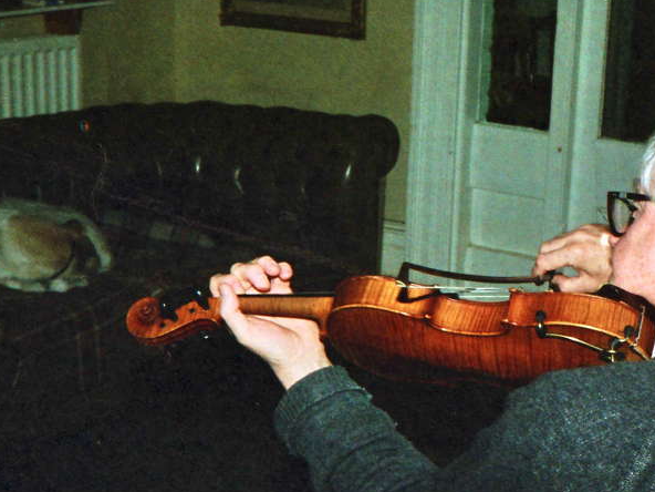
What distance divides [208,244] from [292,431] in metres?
2.38

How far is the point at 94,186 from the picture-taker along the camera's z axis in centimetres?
367

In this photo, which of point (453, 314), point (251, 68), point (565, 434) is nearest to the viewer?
point (565, 434)

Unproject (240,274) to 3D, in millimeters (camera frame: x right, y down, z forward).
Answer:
(-132, 43, 1787)

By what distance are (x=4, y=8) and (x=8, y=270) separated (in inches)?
49.5

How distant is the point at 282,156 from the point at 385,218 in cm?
89

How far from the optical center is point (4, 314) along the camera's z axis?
3.08 m

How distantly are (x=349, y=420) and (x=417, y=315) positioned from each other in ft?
1.38

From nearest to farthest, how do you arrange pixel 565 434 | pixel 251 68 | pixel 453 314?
pixel 565 434
pixel 453 314
pixel 251 68

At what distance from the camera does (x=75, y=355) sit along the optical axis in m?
3.20

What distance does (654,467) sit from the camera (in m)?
1.10

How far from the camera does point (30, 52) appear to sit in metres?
4.26

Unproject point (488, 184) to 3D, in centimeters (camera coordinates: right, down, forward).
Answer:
(60, -23, 428)

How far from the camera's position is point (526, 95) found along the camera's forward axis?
4.15 meters

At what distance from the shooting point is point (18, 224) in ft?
10.8

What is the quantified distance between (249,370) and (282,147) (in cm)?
75

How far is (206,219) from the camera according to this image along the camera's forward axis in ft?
12.6

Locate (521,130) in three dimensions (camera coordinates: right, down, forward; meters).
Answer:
(0.70, -0.42, 4.15)

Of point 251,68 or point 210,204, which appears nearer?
point 210,204

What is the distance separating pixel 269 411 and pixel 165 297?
1.74m

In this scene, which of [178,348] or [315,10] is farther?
[315,10]

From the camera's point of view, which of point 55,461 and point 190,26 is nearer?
point 55,461

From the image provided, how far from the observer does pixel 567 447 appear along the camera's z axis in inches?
43.5
